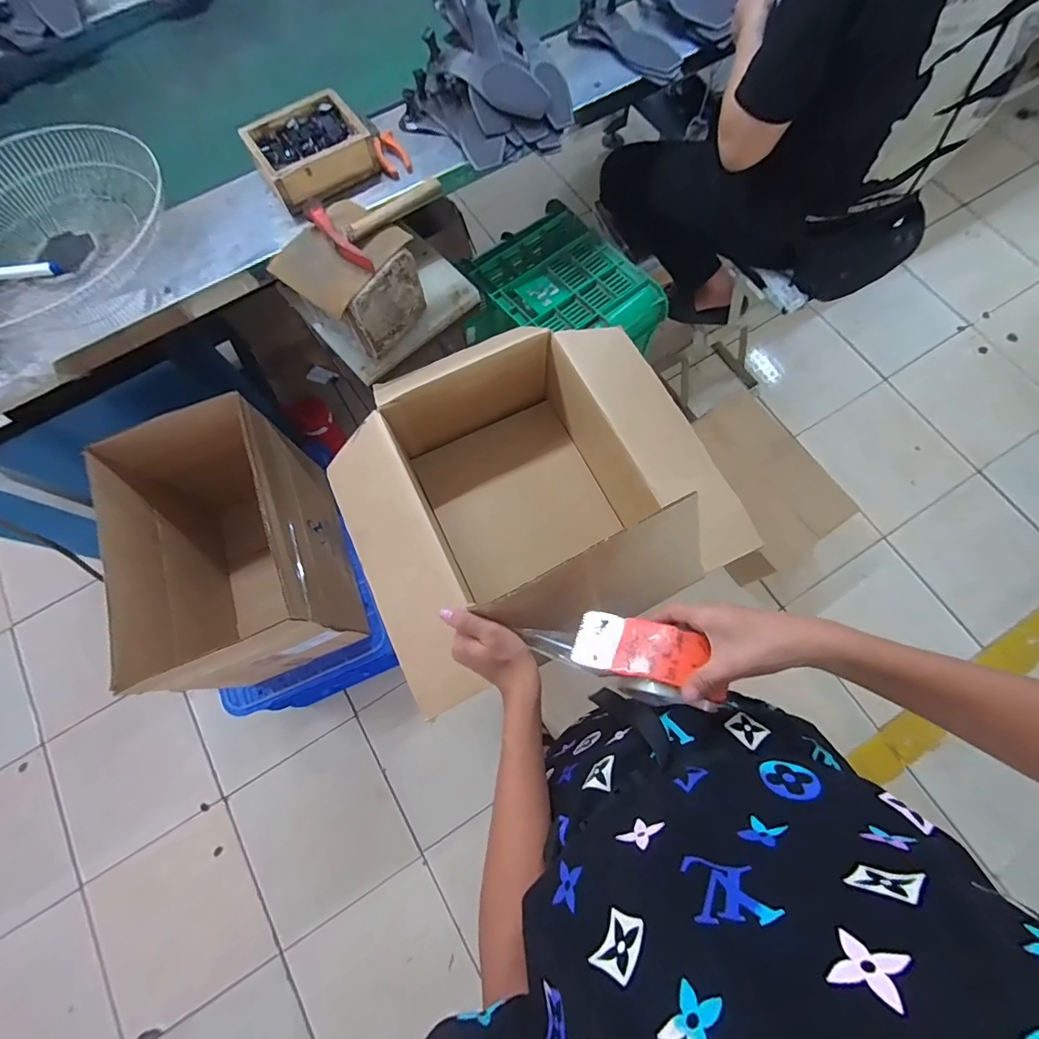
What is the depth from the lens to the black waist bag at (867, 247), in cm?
89.0
